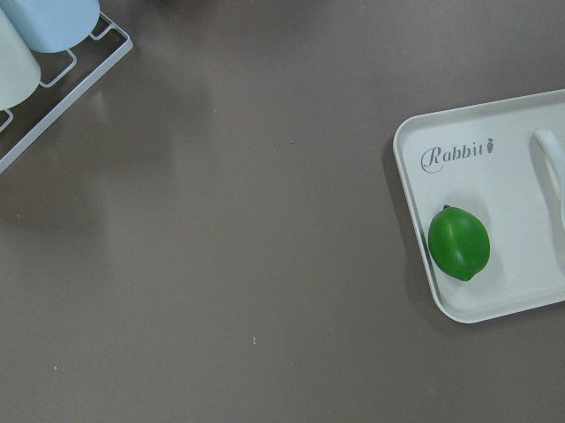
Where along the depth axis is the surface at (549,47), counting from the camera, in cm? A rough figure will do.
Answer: Approximately 48 centimeters
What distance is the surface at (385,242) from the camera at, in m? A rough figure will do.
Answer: Approximately 0.43 meters
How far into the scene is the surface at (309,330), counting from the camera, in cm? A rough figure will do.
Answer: Approximately 41 centimeters
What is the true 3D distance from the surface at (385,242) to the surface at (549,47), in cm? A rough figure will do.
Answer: Approximately 31 centimeters
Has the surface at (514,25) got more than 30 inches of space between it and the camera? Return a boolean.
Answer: False
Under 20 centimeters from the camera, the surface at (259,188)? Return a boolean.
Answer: False
